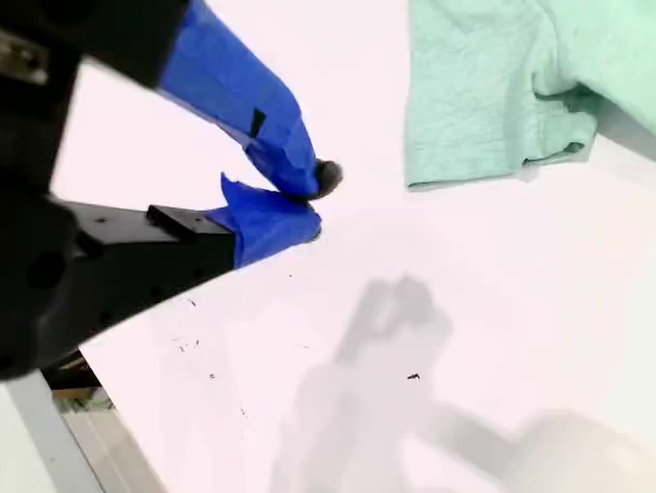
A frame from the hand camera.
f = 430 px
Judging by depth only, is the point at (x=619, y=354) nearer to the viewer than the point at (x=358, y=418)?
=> yes
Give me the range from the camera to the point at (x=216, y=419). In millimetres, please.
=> 207
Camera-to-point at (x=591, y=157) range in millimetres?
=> 131
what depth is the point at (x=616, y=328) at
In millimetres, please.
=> 127
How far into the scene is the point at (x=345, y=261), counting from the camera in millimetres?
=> 177
